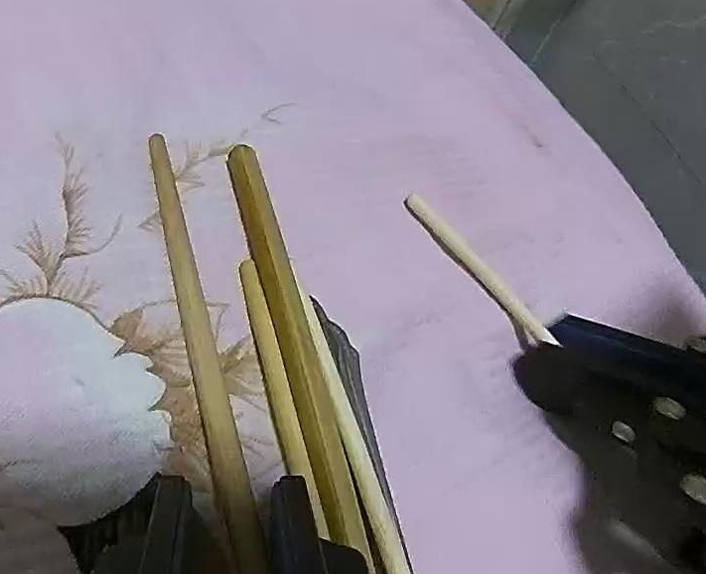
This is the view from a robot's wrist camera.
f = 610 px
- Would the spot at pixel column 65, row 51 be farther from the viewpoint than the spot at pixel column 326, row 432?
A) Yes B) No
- A
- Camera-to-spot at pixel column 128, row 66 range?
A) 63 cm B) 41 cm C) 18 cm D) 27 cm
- C
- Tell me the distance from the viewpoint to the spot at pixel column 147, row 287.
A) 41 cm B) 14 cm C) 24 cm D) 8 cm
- B
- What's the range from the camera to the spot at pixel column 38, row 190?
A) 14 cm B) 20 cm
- A
